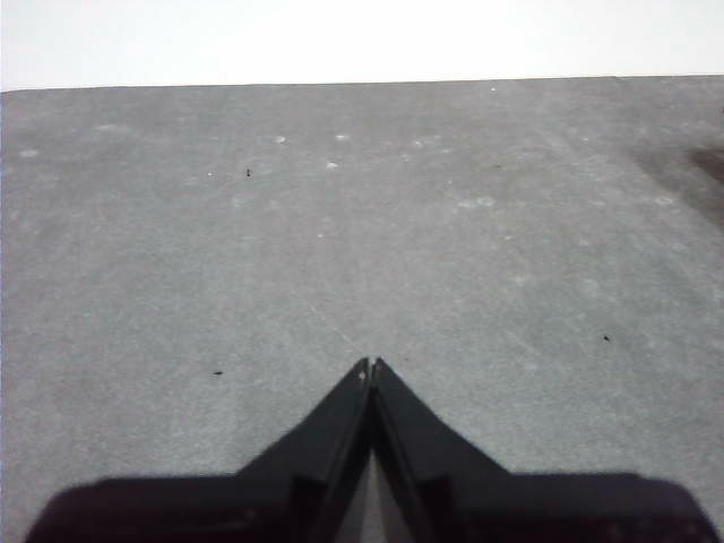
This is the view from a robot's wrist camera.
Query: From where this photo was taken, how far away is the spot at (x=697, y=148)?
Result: 524 mm
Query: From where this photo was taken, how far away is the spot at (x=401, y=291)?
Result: 327 mm
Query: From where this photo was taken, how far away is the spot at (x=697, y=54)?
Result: 729 mm
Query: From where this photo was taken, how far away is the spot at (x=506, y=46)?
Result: 687 mm
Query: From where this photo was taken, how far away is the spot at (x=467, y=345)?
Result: 289 mm
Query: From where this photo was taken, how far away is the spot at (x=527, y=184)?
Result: 453 mm
